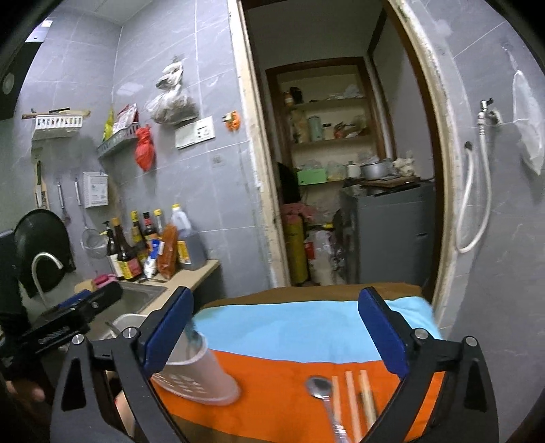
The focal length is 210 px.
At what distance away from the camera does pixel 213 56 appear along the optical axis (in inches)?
22.90

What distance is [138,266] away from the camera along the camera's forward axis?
725mm

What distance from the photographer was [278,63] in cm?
155.5

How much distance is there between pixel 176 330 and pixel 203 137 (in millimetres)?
744

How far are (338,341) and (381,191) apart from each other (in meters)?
0.931

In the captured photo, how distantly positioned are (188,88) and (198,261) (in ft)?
2.270

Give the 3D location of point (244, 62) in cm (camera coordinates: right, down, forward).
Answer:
(-10.9, -61.3, 58.3)

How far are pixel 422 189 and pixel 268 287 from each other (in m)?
0.947

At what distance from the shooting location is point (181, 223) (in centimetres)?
72.6

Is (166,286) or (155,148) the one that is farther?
(155,148)

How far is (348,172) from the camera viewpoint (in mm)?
1736

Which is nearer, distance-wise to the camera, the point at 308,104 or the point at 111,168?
the point at 111,168

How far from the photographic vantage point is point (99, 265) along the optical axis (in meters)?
0.710

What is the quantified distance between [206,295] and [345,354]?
752 millimetres

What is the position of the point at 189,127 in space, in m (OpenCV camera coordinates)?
(-0.321, -0.389, 0.680)

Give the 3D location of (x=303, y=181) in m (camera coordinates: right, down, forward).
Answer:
(0.260, -0.428, 1.797)

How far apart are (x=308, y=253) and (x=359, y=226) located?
71.3cm

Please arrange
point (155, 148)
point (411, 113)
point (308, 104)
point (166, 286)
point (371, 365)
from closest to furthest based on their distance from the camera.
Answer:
point (371, 365) < point (166, 286) < point (155, 148) < point (411, 113) < point (308, 104)

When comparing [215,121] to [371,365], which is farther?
[215,121]

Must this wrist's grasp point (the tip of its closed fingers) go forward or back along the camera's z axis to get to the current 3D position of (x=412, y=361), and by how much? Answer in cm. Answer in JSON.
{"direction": "back", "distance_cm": 7.7}

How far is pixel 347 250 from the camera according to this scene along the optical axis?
1519 mm

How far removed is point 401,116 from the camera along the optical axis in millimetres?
1145

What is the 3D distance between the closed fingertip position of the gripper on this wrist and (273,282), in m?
0.700

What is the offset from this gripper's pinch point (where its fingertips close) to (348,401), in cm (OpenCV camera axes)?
(10.4, 20.4, 7.6)

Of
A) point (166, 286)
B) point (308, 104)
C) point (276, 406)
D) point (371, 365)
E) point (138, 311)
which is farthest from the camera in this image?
point (308, 104)

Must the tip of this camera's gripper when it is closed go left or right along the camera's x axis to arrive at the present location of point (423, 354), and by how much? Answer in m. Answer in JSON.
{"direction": "right", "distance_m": 0.053}

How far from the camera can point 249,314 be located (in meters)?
0.431
